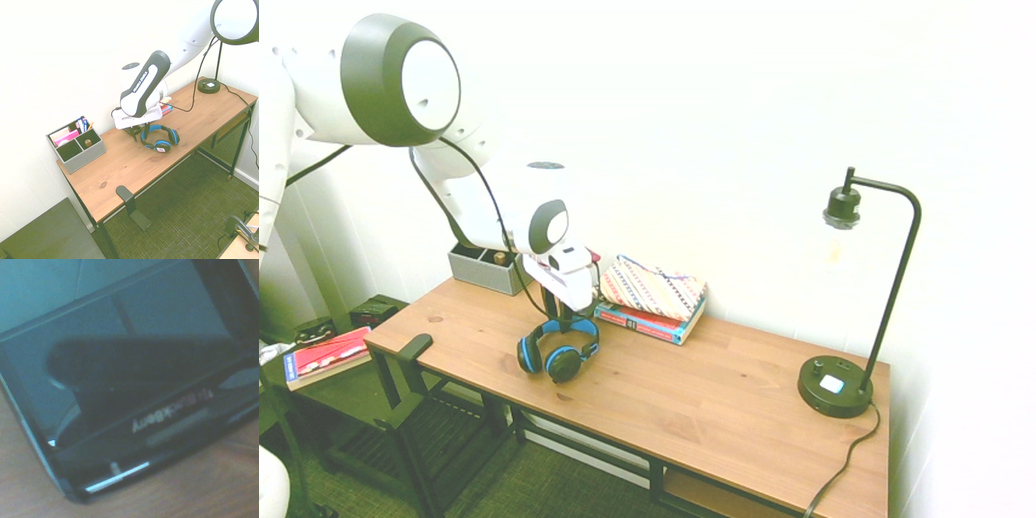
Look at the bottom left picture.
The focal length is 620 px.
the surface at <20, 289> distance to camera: 12.9 cm.
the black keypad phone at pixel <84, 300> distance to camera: 13.1 cm.
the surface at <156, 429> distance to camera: 13.4 cm.
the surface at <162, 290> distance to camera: 13.3 cm.
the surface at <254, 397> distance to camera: 13.7 cm.
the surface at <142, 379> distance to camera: 13.3 cm.
